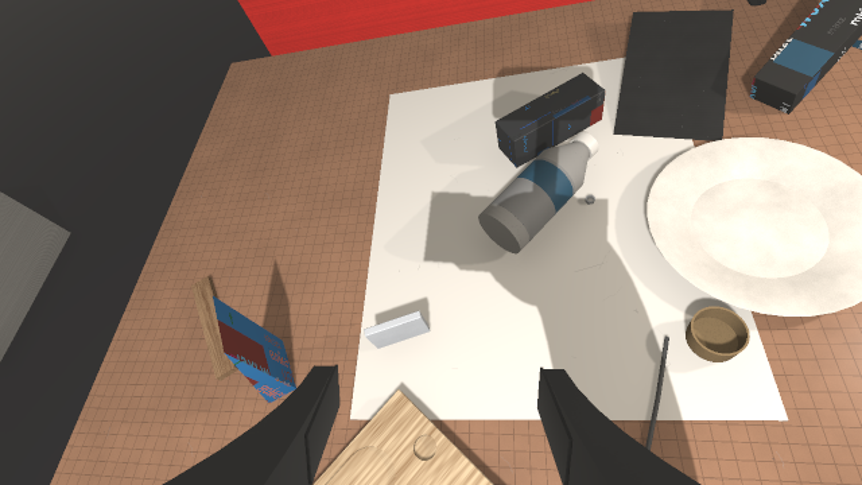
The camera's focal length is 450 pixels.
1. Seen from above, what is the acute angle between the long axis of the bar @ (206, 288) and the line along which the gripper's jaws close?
about 59°
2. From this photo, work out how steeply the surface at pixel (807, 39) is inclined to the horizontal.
about 22°
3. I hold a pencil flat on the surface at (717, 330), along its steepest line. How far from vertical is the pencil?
about 90°
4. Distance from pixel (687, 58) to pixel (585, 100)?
about 6.0 in
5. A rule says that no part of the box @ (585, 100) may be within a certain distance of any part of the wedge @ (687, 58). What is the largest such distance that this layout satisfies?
about 0.6 in
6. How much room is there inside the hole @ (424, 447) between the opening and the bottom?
about 0.2 in
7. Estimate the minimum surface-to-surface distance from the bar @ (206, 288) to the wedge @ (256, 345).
about 0.9 in
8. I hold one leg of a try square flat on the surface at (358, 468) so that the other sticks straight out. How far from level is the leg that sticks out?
about 90°
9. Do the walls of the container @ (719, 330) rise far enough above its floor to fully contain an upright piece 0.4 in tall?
yep
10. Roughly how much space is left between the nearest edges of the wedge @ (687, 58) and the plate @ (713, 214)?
about 0.9 in
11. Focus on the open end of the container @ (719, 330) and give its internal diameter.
about 1.6 in
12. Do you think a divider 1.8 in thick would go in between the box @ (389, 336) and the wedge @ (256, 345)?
yep
